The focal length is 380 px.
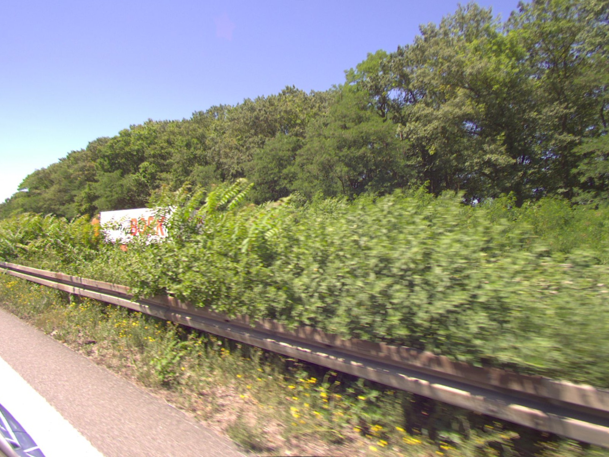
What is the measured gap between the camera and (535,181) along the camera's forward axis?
115 feet

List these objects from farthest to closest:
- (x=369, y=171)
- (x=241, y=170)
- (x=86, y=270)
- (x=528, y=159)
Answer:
(x=241, y=170), (x=369, y=171), (x=528, y=159), (x=86, y=270)

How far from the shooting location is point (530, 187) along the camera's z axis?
33.8 m

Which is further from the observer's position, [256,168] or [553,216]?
[256,168]

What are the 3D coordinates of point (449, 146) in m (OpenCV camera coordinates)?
(13.49, -7.43, 35.32)

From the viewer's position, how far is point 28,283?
9450 mm

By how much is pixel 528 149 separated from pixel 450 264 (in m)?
38.5

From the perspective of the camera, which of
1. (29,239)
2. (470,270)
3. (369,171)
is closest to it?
(470,270)

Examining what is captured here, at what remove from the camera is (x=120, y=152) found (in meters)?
72.1

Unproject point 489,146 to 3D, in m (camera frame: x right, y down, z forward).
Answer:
(15.47, -6.71, 31.86)

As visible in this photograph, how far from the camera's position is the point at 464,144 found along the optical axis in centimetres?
3319

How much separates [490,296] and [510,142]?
38975mm

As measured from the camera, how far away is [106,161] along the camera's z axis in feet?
245

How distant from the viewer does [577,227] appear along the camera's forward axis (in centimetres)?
2411

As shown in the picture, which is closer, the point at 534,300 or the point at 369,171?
the point at 534,300

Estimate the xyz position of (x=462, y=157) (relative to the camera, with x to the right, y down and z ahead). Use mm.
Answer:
(14987, -6544, 36110)

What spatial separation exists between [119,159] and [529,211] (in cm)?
7230

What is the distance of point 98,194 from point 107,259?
67.0 metres

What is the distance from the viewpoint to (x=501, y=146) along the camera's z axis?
31.7m

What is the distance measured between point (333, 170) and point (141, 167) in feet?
147

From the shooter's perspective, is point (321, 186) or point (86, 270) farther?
point (321, 186)

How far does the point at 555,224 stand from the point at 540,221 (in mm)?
2341

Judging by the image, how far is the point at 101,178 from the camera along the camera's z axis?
73.8 m
